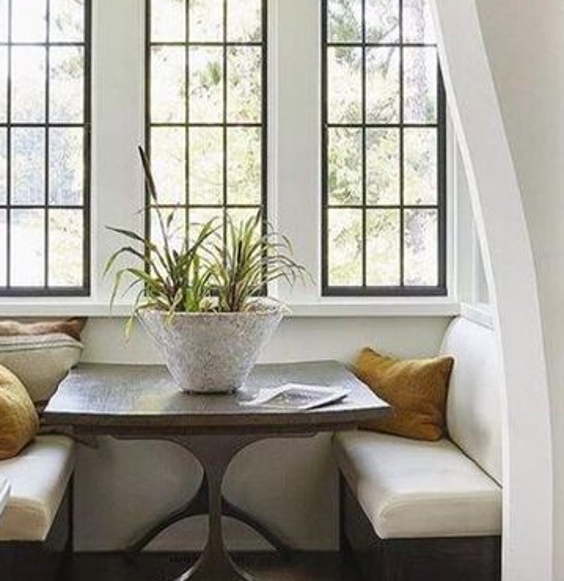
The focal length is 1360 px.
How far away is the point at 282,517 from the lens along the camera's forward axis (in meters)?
5.76

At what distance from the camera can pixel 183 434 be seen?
4283 millimetres

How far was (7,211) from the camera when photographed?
5.83 m

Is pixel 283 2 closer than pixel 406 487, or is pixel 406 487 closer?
pixel 406 487

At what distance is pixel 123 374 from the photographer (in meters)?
5.29

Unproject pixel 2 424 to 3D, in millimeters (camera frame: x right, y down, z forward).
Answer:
(-1036, 498, 4999)

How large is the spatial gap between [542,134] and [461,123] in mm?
257

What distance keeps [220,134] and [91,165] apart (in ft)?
1.87

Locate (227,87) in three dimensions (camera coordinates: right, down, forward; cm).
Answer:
(-24, -87, 587)

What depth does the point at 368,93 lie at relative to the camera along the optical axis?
5898 millimetres

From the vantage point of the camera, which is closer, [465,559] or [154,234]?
[465,559]

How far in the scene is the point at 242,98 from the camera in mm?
5874

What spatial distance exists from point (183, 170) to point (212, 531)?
72.5 inches

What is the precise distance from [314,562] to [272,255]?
4.27 ft

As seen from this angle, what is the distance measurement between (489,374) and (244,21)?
2019mm

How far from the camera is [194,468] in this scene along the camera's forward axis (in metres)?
5.71

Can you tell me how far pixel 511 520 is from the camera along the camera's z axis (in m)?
4.10

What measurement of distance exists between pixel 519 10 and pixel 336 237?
2.02 metres

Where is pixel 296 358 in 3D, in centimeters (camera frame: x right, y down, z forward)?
(6, 29, 582)

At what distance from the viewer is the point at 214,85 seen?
19.2ft

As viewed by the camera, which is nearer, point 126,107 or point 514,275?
point 514,275
